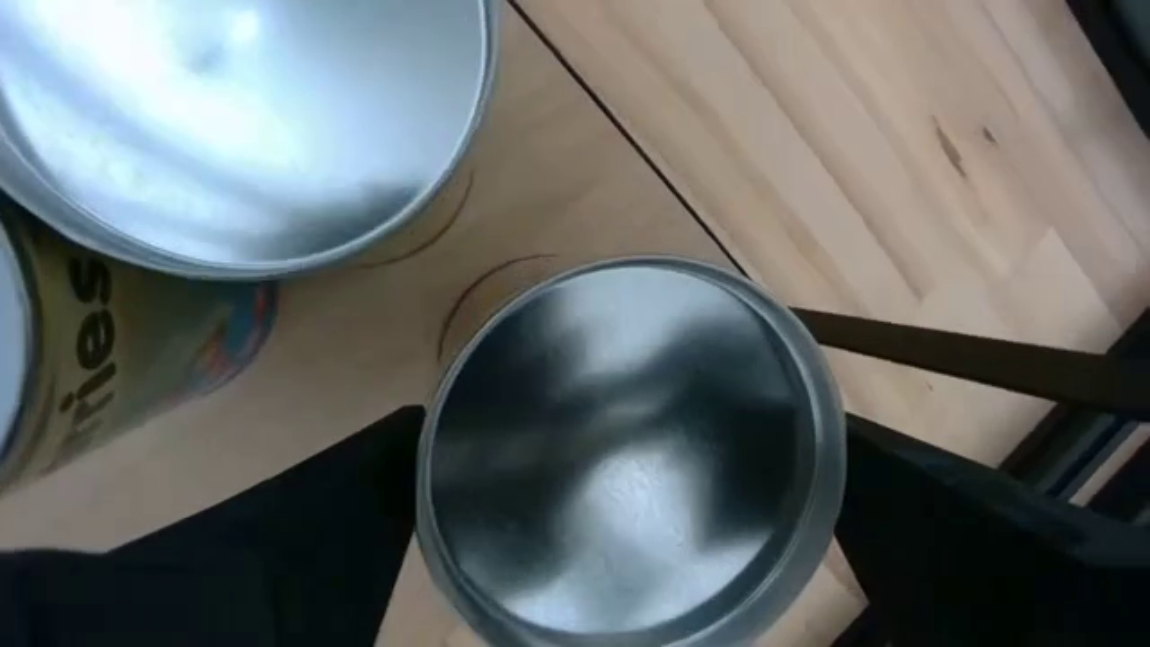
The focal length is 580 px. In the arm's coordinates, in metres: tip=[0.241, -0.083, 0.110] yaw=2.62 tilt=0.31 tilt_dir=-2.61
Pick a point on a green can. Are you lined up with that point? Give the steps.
Green can: at (130, 338)
Spot straight below the gripper: (627, 427)
Error right in the image ≈ -0.079 m
Error up in the image ≈ 0.018 m
Image right, in the arm's axes = (cos(yaw), sin(yaw)) = (cos(2.62), sin(2.62)) = (-0.867, 0.498)
Image up, in the arm's axes = (-sin(yaw), cos(yaw)) = (-0.498, -0.867)
Move = error right · image right + error up · image up = -0.079 · (-0.867, 0.498) + 0.018 · (-0.498, -0.867) = (0.060, -0.055) m
New position = tip + move = (0.241, -0.083) + (0.060, -0.055) = (0.301, -0.138) m
Length of the move = √(0.060² + (-0.055)²) = 0.081 m
Lined up (within 0.02 m)? 0.081 ≥ 0.02, so no
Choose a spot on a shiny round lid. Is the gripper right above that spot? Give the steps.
Shiny round lid: at (241, 128)
Spot straight below the gripper: (627, 427)
Error right in the image ≈ -0.057 m
Error up in the image ≈ 0.047 m
Image right, in the arm's axes = (cos(yaw), sin(yaw)) = (cos(2.62), sin(2.62)) = (-0.867, 0.498)
Image up, in the arm's axes = (-sin(yaw), cos(yaw)) = (-0.498, -0.867)
Move = error right · image right + error up · image up = -0.057 · (-0.867, 0.498) + 0.047 · (-0.498, -0.867) = (0.026, -0.069) m
New position = tip + move = (0.241, -0.083) + (0.026, -0.069) = (0.267, -0.152) m
Length of the move = √(0.026² + (-0.069)²) = 0.074 m
Lined up (within 0.02 m)? 0.074 ≥ 0.02, so no
